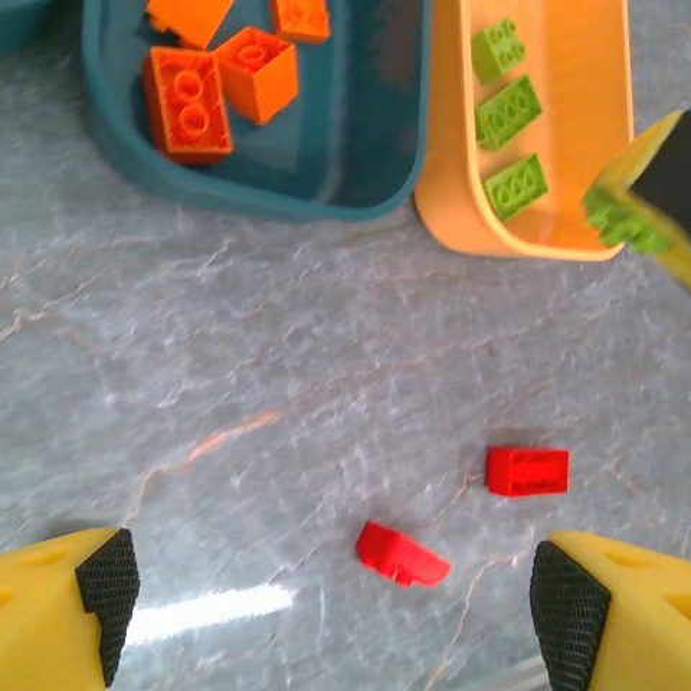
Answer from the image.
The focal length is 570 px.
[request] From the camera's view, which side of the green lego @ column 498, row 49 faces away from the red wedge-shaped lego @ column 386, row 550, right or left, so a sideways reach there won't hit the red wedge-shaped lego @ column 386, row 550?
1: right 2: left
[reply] 1
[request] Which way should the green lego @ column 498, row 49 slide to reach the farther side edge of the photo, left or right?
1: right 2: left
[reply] 2
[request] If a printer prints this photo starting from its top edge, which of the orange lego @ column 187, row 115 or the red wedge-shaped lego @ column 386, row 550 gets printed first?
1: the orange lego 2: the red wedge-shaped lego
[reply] 1
